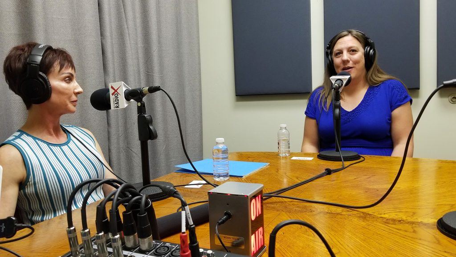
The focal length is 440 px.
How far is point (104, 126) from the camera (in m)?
2.346
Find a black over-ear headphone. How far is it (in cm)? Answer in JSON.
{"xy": [36, 77], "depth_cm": 153.2}
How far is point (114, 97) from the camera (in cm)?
134.8
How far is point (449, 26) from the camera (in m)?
2.625
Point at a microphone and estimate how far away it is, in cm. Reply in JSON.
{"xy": [118, 96], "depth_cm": 133.9}
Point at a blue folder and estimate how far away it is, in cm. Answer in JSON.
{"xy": [232, 165], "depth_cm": 183.8}
